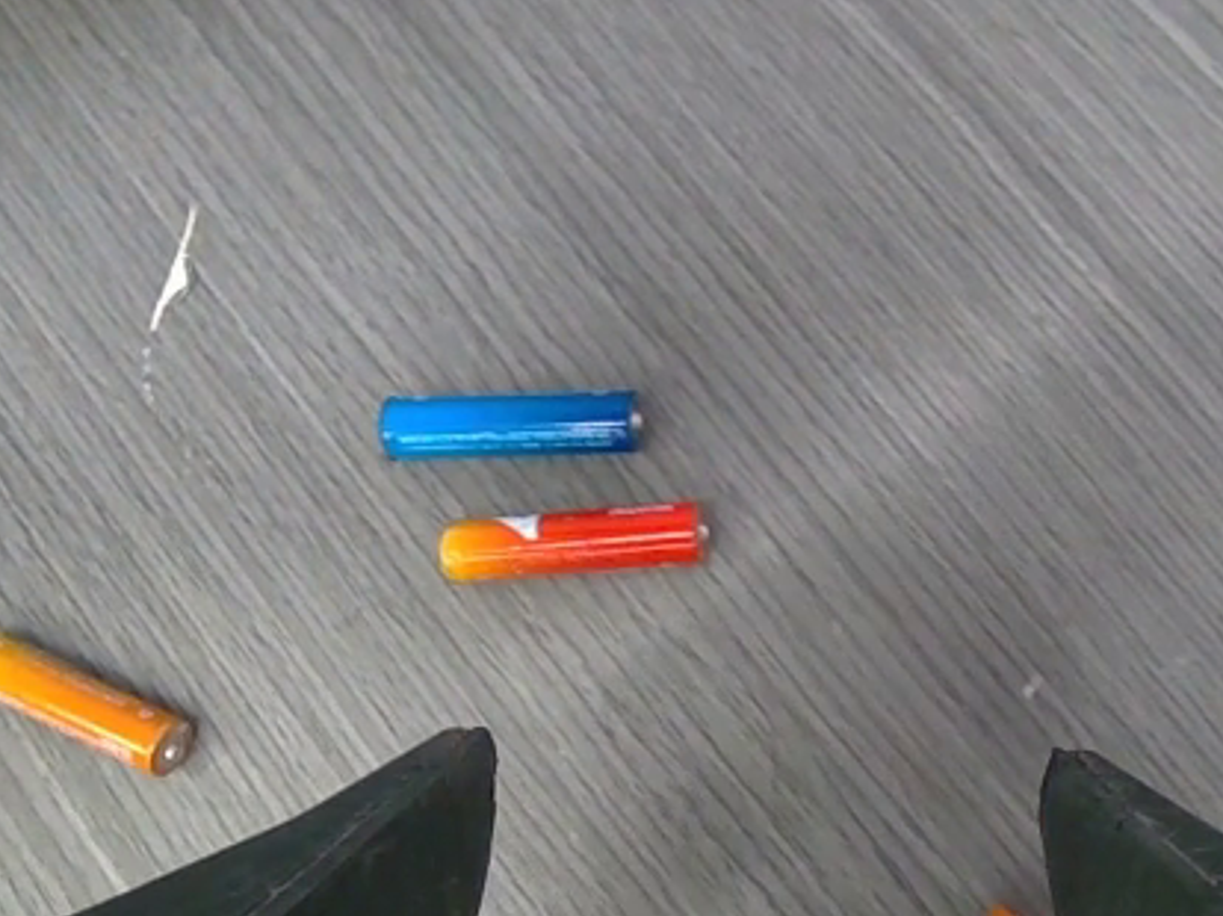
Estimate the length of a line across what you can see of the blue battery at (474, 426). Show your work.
Actual span ≈ 4.3 cm
Edge pixels: (379, 429), (639, 421)
Span in the image = sqrt((639 - 379)^2 + (429 - 421)^2) = 260 px
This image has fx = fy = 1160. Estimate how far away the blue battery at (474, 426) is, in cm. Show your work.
Distance = focal length * actual span / span in the image = 1160 * 4.3 / 260 = 19.2 cm
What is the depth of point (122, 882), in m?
0.20
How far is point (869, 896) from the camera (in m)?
0.18
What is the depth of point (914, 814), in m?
0.18
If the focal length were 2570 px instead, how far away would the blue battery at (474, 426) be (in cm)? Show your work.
Distance = focal length * actual span / span in the image = 2570 * 4.3 / 260 = 42.5 cm
